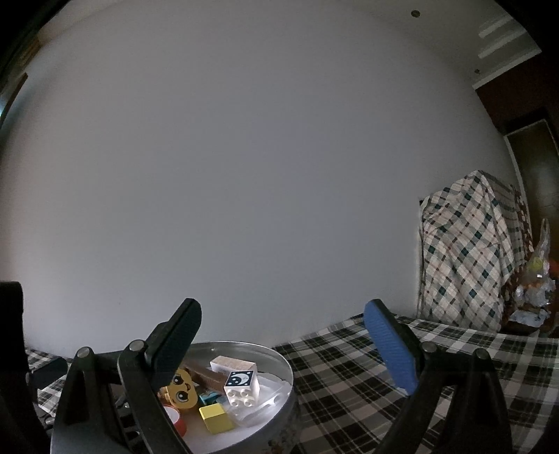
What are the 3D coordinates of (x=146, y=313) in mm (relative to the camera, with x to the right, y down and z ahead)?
(-288, 153, 371)

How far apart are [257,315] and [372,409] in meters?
0.306

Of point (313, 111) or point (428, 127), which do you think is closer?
point (313, 111)

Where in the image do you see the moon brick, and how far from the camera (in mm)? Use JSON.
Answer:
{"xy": [241, 382], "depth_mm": 202}

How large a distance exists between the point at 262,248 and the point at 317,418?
0.338 meters

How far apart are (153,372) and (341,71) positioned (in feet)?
2.775

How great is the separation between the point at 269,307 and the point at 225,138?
0.391 m

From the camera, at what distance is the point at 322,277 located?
1.600 feet

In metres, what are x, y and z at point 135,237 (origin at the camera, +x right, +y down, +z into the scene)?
(-0.310, -0.007, 0.379)

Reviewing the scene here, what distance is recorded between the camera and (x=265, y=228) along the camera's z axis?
0.456m

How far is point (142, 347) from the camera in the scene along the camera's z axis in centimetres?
6.0

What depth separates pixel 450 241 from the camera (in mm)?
509

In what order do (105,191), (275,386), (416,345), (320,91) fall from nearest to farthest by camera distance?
(416,345) < (275,386) < (105,191) < (320,91)

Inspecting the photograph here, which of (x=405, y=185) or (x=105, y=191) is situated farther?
(x=405, y=185)

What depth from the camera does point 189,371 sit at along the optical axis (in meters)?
0.235

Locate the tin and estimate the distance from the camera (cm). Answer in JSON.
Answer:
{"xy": [279, 363], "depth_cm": 26.4}

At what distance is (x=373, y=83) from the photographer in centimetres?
59.8

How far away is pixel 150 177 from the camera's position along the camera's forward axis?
1.282 ft

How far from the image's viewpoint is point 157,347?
0.064 m
